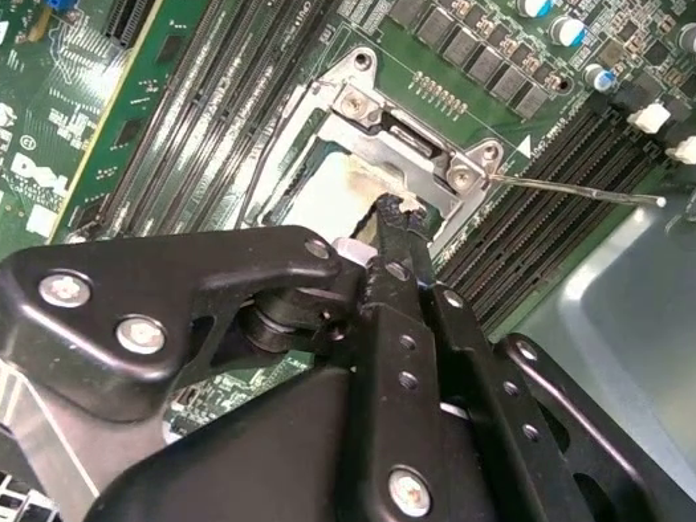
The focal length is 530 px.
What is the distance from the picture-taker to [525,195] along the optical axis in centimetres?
19.6

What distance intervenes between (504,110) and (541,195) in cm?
3.6

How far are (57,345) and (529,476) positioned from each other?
0.064m

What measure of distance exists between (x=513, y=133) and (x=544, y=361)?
9.8cm

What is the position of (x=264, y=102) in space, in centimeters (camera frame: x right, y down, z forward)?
(-2.8, -5.3, 17.8)

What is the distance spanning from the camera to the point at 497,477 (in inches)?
3.04

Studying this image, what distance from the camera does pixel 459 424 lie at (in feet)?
0.295

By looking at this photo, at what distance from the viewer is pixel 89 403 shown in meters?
0.066

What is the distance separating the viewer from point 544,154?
0.621 feet

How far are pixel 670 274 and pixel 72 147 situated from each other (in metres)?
0.214

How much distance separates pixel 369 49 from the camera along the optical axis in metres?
0.169

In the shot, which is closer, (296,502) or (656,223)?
(296,502)

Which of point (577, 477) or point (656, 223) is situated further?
point (656, 223)

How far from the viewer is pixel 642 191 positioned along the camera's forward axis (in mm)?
197

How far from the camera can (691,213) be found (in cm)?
18.0

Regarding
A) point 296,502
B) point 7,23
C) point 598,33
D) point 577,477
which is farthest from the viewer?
point 598,33

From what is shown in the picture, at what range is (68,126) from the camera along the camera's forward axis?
0.182 m

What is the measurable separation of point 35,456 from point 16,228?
0.538ft

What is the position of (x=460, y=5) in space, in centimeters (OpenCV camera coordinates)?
(3.5, -8.0, 16.4)

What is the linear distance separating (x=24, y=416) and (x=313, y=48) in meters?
0.139

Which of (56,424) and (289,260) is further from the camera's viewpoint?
(289,260)

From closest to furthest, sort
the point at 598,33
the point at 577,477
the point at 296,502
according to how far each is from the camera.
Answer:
the point at 296,502 → the point at 577,477 → the point at 598,33

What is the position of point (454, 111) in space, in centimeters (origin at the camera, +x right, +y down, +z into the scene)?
(3.7, -5.2, 18.2)
